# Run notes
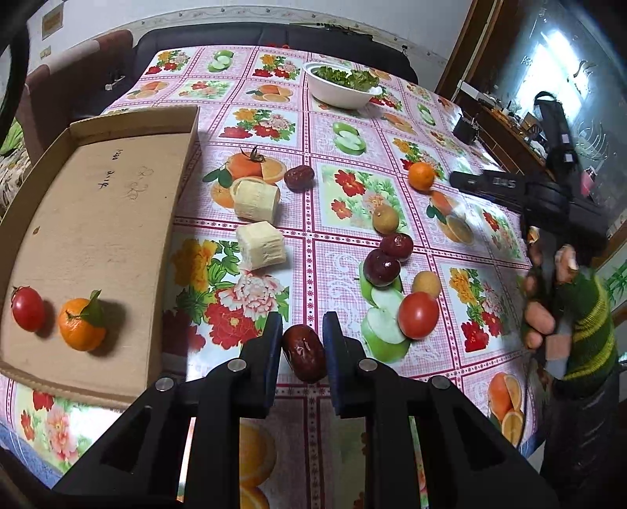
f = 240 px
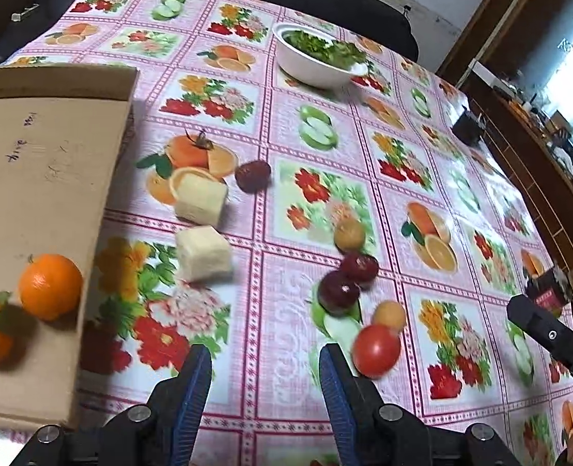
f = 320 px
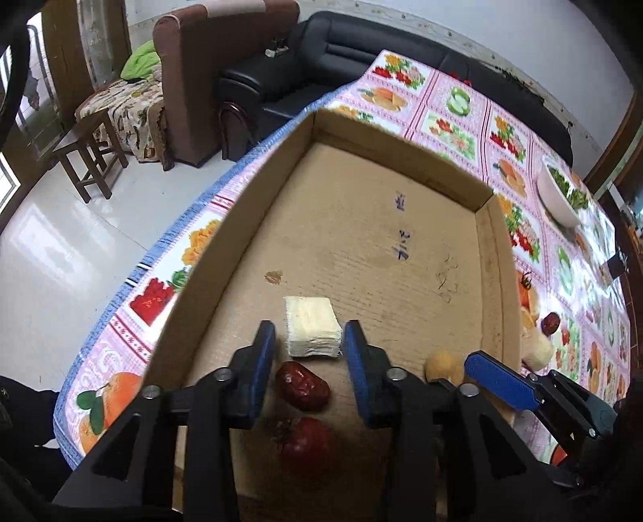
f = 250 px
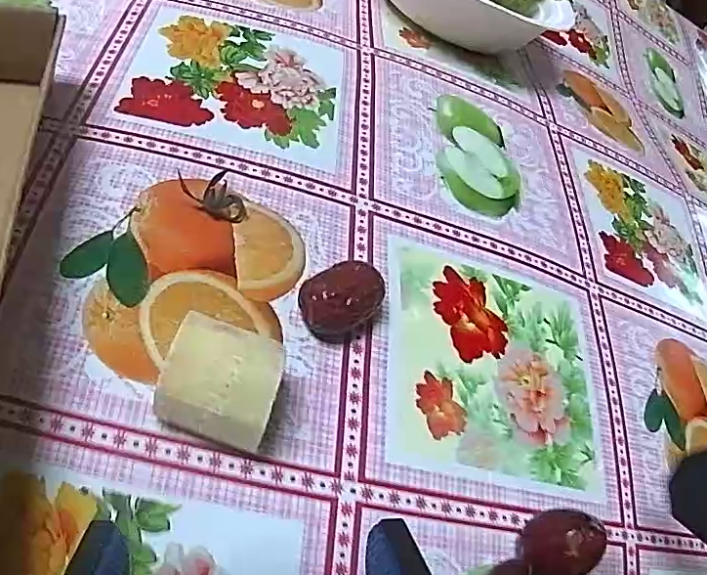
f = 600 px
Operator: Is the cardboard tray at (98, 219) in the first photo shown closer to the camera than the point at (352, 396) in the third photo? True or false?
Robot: False.
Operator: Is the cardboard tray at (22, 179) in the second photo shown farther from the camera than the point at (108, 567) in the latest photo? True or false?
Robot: True.
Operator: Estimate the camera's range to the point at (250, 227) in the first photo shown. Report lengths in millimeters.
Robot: 164 mm.
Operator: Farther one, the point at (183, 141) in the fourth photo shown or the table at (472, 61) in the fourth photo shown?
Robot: The table at (472, 61) in the fourth photo shown.
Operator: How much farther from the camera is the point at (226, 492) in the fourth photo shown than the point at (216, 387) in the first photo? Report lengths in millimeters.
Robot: 94 mm.
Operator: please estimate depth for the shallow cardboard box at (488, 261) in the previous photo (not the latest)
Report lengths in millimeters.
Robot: 185 mm.
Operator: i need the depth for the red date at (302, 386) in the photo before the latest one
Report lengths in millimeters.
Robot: 112 mm.
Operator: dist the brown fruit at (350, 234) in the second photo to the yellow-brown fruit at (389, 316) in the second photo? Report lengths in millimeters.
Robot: 70 mm.
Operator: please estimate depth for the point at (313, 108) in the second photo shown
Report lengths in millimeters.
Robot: 385 mm.
